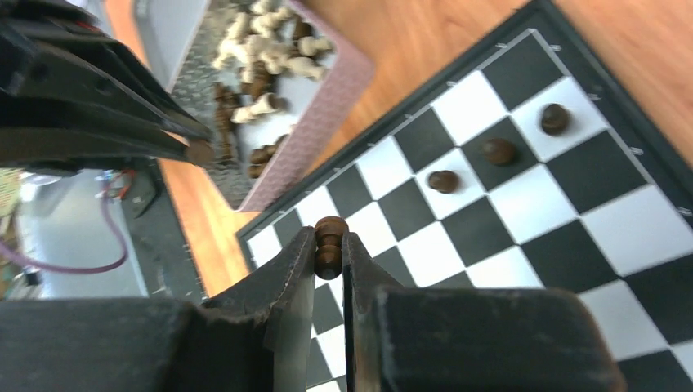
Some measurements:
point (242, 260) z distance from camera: 38 cm.
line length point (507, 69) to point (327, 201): 16 cm.
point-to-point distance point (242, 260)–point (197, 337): 36 cm.
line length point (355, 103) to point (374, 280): 23 cm.
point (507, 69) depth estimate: 21 cm.
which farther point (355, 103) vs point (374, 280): Point (355, 103).
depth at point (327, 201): 29 cm.
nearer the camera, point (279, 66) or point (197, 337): Point (197, 337).
